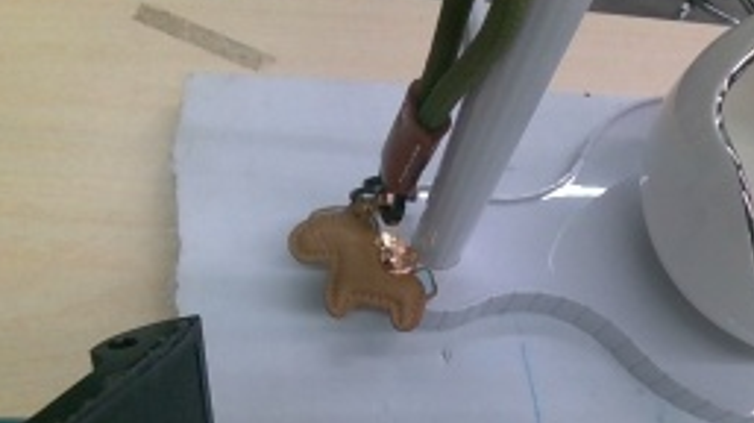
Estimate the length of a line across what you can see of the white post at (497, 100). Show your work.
Real size ≈ 1.7 cm
Edges: (475, 89), (530, 117)
Size in pixels = √((530 - 475)² + (117 - 89)²) = 62 px
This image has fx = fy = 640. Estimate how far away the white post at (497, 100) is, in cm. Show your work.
Depth = focal length × real size / size in pixels = 640 × 1.7 / 62 = 17.5 cm
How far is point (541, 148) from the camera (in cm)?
29.2
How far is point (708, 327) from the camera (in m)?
0.268
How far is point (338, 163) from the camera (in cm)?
27.4
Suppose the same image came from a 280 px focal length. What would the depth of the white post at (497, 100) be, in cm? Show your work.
Depth = focal length × real size / size in pixels = 280 × 1.7 / 62 = 7.7 cm
